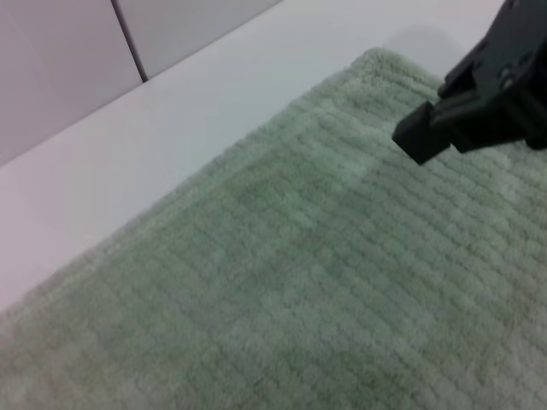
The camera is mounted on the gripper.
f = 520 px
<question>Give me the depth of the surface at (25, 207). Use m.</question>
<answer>Roughly 0.306 metres.</answer>
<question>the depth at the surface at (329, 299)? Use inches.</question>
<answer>I'd say 9.5 inches.</answer>
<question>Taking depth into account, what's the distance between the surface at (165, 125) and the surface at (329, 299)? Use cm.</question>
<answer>They're about 16.4 centimetres apart.</answer>
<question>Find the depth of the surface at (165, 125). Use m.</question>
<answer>Close to 0.335 metres.</answer>
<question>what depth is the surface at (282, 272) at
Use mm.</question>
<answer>Roughly 252 millimetres from the viewpoint.</answer>
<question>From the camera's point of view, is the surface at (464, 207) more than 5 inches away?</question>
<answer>yes</answer>
